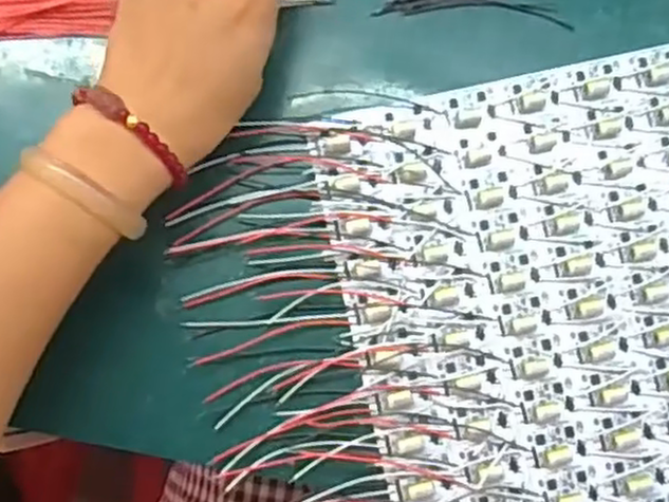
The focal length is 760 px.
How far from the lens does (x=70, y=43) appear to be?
415mm

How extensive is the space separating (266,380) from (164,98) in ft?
0.47

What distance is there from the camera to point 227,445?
0.37 meters

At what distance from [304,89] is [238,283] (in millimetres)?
109

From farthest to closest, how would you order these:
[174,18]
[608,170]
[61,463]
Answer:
1. [61,463]
2. [608,170]
3. [174,18]

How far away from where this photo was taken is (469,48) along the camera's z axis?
0.41 metres

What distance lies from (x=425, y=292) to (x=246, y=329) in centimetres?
9.3

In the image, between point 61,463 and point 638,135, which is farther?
point 61,463

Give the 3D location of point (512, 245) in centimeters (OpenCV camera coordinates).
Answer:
(9.2, -0.2, 38.7)

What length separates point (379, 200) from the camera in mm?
394

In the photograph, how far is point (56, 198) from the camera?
1.085 feet

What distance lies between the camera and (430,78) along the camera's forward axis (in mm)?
410

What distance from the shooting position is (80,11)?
0.42 metres

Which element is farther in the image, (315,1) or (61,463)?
(61,463)

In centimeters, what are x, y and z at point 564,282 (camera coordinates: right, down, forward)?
(11.9, 1.7, 38.5)

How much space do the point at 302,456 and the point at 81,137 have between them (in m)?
0.18

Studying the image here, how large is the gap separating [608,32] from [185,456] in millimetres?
315

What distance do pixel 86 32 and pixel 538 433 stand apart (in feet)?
1.03

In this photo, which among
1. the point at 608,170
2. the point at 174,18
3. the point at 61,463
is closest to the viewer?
the point at 174,18

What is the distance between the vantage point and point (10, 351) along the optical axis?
0.33m

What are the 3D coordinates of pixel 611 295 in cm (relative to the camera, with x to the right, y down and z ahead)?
(14.3, 2.3, 38.1)

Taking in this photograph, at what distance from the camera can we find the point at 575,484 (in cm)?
36.3

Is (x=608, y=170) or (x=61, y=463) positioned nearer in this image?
(x=608, y=170)
